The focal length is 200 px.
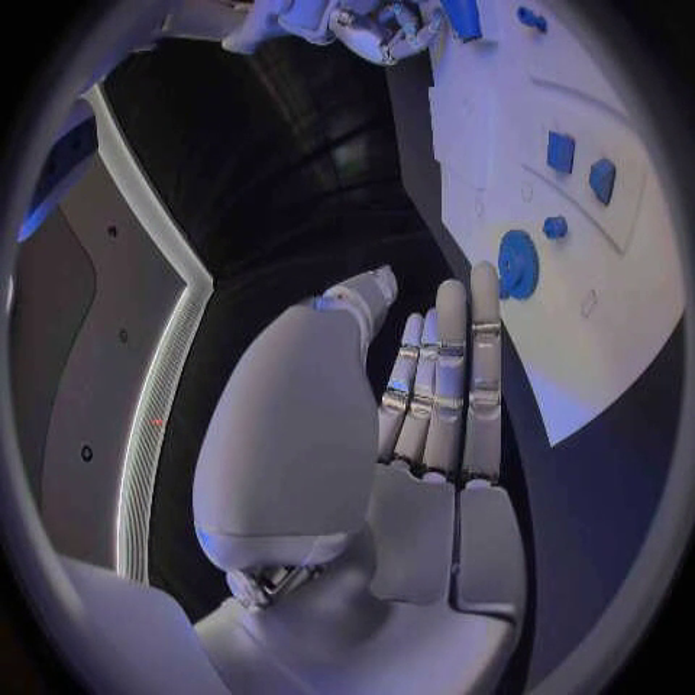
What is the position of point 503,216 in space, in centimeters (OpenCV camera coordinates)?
(18.2, -12.6, 17.5)

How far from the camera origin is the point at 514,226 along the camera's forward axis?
160 mm

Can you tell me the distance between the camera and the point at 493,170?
16.2cm

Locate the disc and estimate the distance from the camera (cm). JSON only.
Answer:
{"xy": [517, 264], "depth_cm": 15.4}

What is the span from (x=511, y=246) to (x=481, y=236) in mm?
107

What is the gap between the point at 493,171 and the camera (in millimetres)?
163

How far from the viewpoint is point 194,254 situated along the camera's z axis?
163.5 cm

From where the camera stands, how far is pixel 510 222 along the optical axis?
0.165m

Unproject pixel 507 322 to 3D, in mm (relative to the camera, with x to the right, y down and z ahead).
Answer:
(220, -29, 227)

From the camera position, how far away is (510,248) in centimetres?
16.1

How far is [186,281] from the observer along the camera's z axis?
150.3cm

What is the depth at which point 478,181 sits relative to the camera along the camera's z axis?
0.204m
